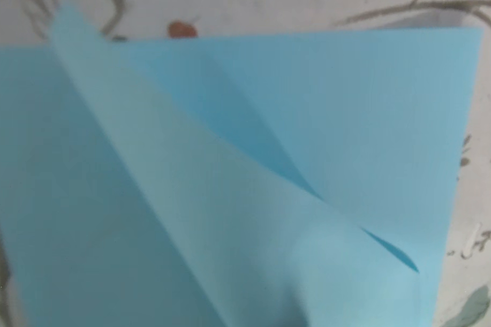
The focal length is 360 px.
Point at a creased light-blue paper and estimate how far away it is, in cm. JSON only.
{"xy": [202, 170], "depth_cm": 7.3}
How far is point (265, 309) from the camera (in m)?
0.088
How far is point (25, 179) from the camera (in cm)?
6.4
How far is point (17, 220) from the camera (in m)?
0.066
